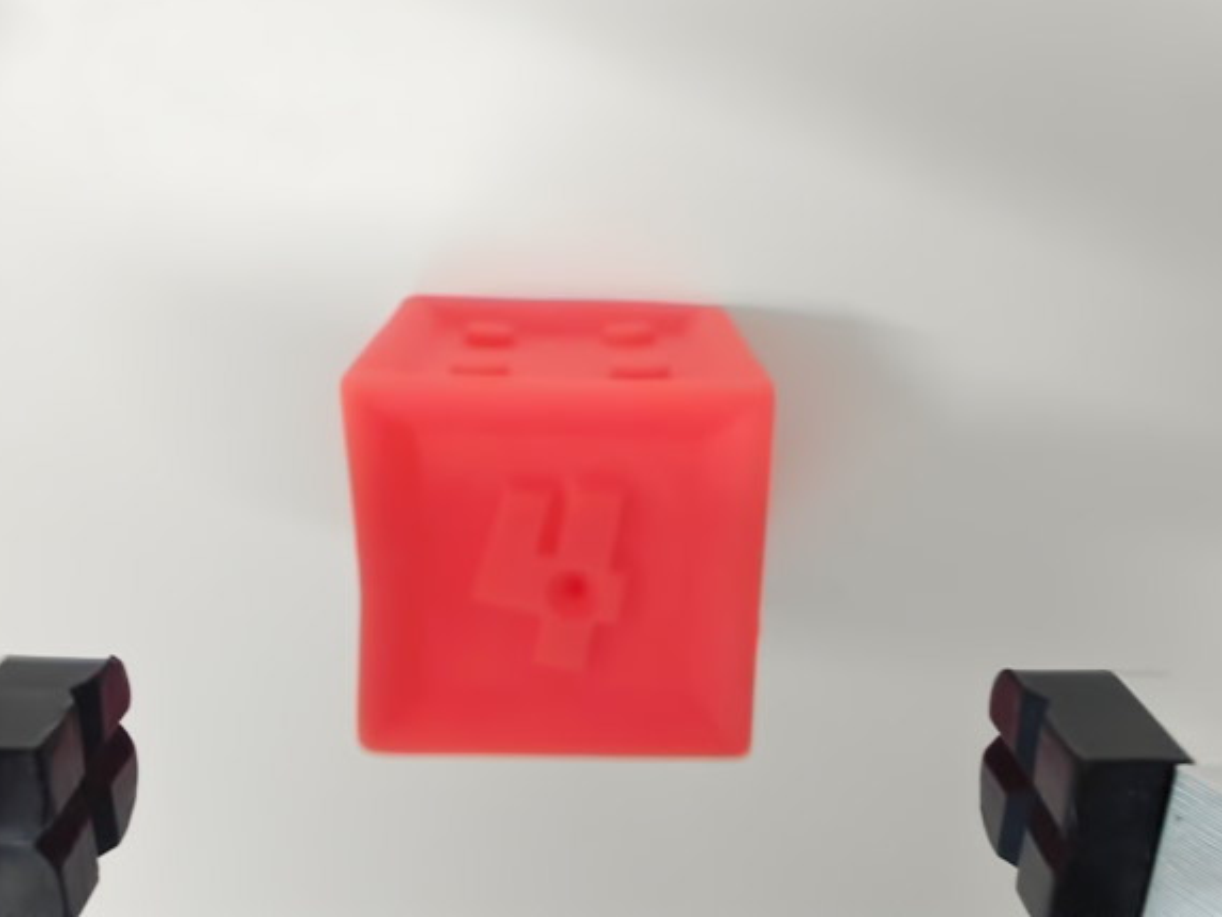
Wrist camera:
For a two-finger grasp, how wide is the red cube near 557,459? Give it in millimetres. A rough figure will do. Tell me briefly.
I'd estimate 54 mm.
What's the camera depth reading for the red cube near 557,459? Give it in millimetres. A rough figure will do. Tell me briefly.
142 mm.
